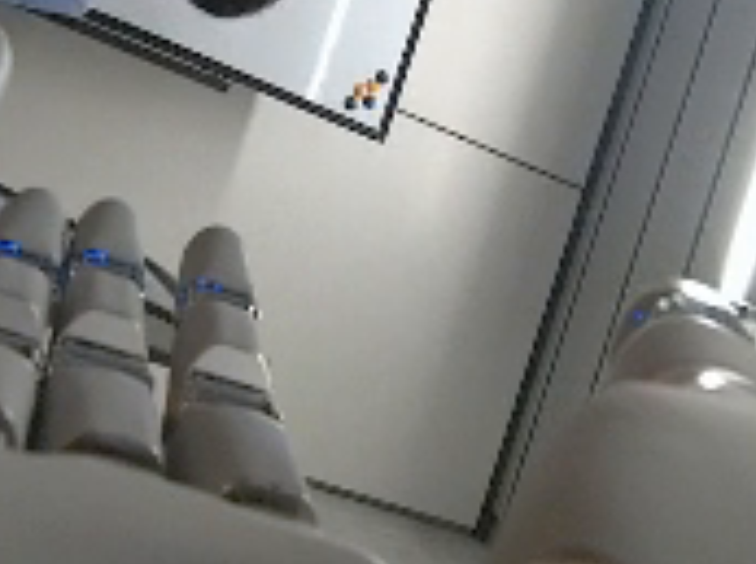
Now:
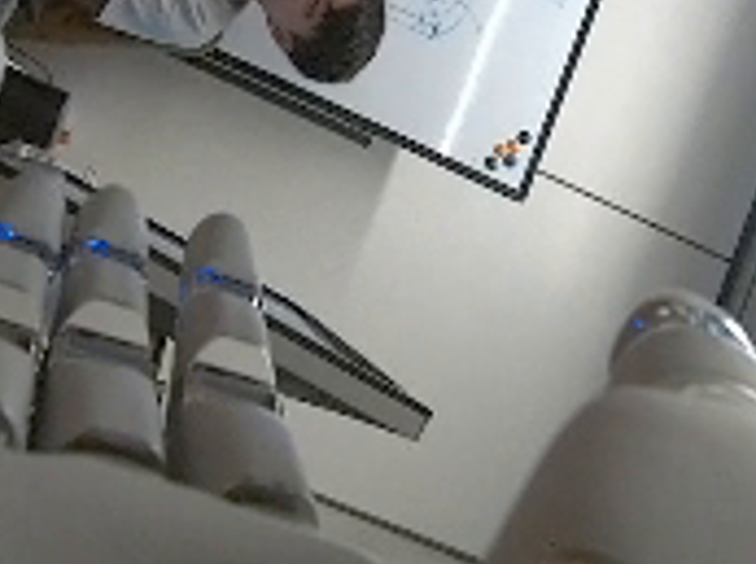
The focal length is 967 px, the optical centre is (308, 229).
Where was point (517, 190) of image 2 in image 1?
[377, 129]
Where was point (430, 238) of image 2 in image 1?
[293, 182]
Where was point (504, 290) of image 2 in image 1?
[368, 230]
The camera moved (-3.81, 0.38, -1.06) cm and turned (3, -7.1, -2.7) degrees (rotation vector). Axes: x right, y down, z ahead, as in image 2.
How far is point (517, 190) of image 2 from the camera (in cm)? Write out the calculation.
In image 1: (377, 129)
Lens distortion: small, but non-square pixels can throw off triangulation
Estimated depth ≈ 199.0 cm
